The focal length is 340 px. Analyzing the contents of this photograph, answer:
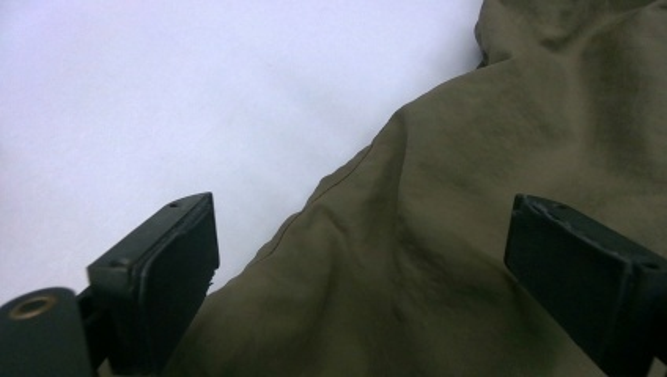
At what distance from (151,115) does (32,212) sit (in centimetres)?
7.6

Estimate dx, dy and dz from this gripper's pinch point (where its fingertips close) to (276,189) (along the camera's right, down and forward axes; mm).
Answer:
(-37, -8, 61)

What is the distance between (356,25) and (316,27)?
0.080 feet

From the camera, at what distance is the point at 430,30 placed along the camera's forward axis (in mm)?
209

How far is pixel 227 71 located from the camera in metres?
0.200

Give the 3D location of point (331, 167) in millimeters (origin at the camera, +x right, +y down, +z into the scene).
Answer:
(0, -11, 177)

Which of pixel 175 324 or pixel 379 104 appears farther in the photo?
pixel 379 104

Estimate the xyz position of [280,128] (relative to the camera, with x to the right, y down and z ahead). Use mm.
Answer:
(-28, -33, 186)

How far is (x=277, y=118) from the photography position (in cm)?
18.8

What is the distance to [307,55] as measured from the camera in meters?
0.203

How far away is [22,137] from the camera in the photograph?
18.7 cm

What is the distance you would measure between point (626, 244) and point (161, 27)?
0.816 feet

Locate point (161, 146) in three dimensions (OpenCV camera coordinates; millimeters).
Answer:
(-92, -23, 184)

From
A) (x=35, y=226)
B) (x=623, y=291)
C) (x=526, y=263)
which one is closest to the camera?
(x=623, y=291)

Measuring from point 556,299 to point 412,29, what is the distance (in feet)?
0.593

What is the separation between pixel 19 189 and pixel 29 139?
0.098ft

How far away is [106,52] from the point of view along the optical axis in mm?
207

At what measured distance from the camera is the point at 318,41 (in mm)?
207

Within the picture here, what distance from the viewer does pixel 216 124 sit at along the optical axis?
0.616 feet

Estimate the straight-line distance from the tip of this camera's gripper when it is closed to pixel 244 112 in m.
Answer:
0.110

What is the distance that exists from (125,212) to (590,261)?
0.613 ft

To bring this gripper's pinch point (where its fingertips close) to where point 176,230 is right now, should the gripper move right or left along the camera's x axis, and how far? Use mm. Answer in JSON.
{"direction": "left", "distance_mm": 43}

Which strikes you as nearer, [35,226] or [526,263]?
[526,263]

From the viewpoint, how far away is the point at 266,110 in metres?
0.190

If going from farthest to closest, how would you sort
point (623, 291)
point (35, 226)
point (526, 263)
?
point (35, 226)
point (526, 263)
point (623, 291)

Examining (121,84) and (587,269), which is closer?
(587,269)

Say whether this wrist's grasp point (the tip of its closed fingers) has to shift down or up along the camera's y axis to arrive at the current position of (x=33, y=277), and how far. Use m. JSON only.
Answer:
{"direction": "down", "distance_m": 0.033}
